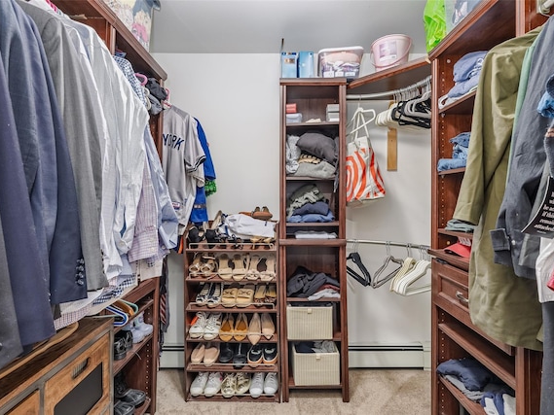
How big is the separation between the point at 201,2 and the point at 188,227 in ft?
4.43

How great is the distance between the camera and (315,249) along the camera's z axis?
2029 mm

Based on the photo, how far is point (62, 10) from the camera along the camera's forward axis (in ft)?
3.78

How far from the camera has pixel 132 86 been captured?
3.94 feet

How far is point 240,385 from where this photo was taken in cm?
180

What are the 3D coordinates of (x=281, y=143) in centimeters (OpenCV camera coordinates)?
(3, -41, 180)

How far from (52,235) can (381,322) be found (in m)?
2.12

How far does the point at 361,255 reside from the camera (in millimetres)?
2117

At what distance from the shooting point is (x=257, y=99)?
2149mm

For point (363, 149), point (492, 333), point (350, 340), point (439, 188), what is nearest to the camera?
point (492, 333)

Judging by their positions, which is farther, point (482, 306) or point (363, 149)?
point (363, 149)

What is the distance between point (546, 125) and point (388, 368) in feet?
6.56

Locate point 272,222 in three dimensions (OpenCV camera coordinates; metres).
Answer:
(-0.03, 0.10, 1.92)

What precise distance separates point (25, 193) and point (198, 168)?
1358mm

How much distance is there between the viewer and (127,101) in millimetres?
988

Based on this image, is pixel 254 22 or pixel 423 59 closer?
pixel 423 59

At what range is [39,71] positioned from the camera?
25.2 inches

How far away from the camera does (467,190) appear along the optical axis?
0.89m

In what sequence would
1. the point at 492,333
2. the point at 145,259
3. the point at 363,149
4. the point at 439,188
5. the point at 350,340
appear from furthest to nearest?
the point at 350,340
the point at 363,149
the point at 439,188
the point at 145,259
the point at 492,333

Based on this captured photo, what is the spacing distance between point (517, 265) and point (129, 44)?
67.5 inches

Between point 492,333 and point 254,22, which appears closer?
point 492,333

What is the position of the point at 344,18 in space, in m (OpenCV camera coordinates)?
(0.42, -1.18, 1.77)

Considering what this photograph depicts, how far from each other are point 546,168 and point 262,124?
1760mm
